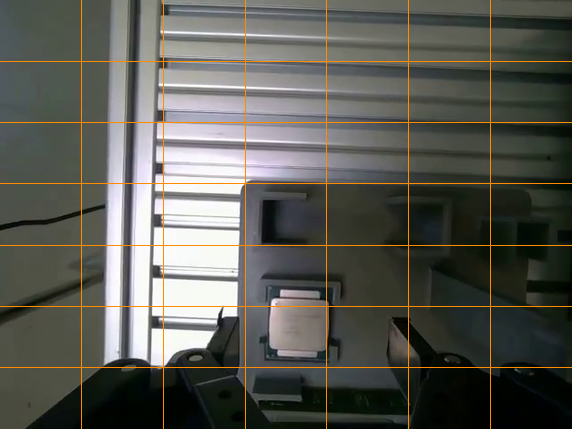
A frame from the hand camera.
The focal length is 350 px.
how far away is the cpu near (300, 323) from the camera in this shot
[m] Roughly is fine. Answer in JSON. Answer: {"answer_m": 0.25}
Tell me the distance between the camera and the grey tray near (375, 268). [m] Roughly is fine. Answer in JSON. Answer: {"answer_m": 0.26}
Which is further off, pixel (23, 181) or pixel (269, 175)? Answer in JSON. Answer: {"answer": "pixel (23, 181)"}
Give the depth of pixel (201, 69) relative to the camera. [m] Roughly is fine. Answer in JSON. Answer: {"answer_m": 0.27}
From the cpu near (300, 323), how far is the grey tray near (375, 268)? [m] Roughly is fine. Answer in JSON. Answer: {"answer_m": 0.07}
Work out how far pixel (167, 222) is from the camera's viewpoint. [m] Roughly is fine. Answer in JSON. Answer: {"answer_m": 0.27}
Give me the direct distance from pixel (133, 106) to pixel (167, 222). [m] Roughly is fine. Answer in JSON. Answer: {"answer_m": 0.09}
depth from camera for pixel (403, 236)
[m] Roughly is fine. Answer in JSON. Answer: {"answer_m": 0.26}
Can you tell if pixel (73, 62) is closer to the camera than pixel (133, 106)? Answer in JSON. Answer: {"answer": false}
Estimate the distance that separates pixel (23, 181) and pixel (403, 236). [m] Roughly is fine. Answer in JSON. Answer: {"answer_m": 1.27}
